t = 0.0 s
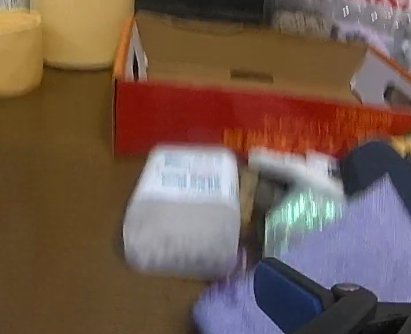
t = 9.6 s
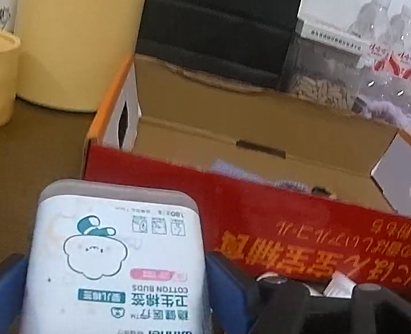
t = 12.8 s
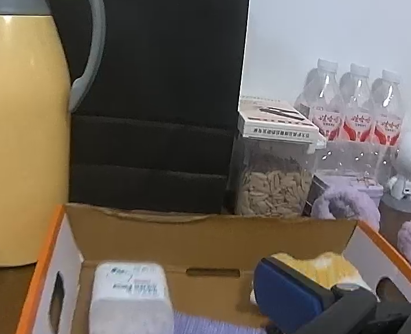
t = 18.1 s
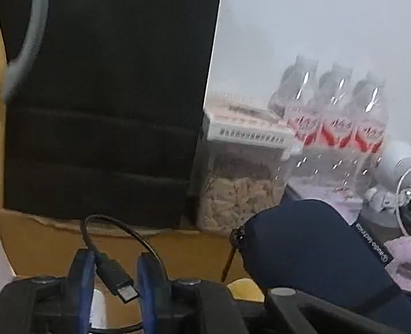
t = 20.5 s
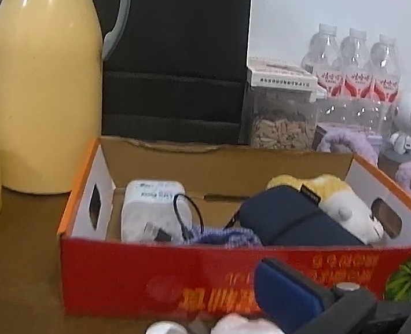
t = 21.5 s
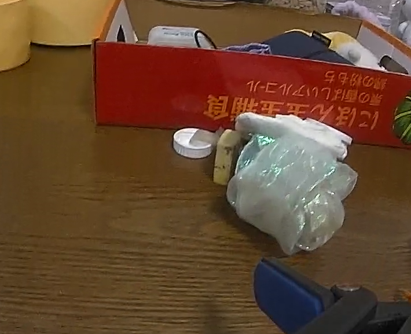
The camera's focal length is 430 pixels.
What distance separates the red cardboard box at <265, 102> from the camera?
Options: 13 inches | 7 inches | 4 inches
13 inches
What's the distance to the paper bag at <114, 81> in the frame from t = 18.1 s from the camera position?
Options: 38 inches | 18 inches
18 inches
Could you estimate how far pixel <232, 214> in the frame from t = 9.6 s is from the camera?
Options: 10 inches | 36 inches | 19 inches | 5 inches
10 inches
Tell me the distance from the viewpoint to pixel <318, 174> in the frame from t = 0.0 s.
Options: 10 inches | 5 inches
10 inches
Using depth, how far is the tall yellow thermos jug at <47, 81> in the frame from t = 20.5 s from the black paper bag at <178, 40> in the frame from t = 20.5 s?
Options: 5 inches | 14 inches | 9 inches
9 inches
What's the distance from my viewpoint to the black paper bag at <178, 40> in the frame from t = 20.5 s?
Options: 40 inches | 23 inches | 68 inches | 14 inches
23 inches
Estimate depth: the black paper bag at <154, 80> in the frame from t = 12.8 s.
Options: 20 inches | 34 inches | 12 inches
20 inches
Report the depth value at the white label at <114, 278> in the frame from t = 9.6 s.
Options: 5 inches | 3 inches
5 inches
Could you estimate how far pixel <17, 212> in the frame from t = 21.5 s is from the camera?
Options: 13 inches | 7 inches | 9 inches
9 inches
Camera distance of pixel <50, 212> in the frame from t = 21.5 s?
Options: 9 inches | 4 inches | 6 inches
9 inches
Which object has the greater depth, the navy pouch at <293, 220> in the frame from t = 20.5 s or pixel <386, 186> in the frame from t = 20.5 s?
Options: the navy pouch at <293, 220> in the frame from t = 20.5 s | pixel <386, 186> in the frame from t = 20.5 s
pixel <386, 186> in the frame from t = 20.5 s
